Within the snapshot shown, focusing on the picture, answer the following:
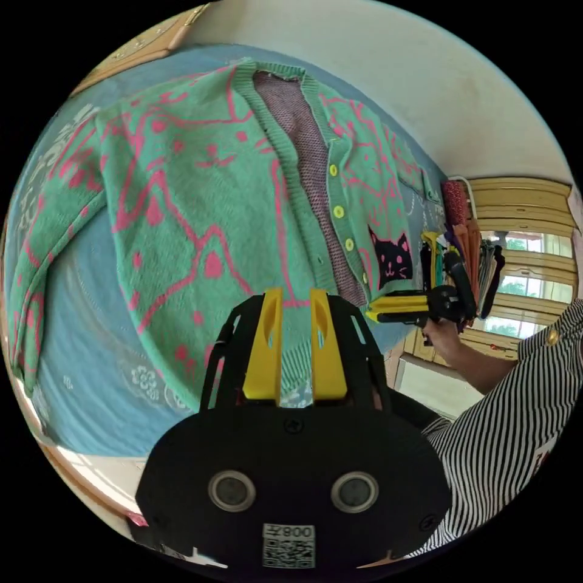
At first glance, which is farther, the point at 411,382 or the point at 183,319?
the point at 411,382

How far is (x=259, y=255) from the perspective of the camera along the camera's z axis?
21.5 centimetres

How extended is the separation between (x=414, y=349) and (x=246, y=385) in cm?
227.5

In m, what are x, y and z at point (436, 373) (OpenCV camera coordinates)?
(1.574, 0.835, 1.385)

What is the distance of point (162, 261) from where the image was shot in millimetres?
153

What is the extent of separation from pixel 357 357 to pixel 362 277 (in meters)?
0.278

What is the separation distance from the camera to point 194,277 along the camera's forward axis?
0.178 m

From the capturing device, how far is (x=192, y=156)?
5.75 inches

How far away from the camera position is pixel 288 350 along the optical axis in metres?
0.261

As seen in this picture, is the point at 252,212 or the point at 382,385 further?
the point at 252,212

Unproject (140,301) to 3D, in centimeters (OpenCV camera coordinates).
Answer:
(-16.5, 0.4, 14.1)

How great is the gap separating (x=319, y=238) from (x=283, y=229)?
0.068 metres

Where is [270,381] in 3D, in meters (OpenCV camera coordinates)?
(-0.010, 0.035, 0.067)

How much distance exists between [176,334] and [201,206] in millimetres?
153

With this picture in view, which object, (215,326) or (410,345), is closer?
(215,326)

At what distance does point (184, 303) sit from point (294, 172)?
244 millimetres

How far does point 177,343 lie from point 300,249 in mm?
208

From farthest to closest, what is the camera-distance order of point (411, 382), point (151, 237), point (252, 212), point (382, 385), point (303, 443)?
point (411, 382)
point (252, 212)
point (151, 237)
point (382, 385)
point (303, 443)

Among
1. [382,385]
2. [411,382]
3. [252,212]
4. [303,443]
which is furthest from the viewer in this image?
[411,382]

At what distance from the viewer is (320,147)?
24.8 centimetres

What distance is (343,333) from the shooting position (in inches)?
3.43

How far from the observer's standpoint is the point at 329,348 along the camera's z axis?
80 millimetres

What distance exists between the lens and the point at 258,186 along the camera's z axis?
192 millimetres
